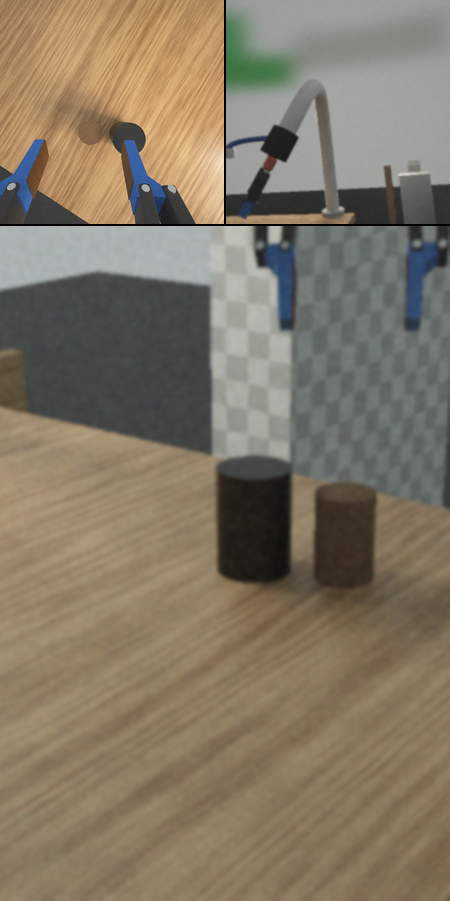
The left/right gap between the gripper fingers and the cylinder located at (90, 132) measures 0.1 centimeters to the right.
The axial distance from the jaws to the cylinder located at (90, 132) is 8.9 centimeters.
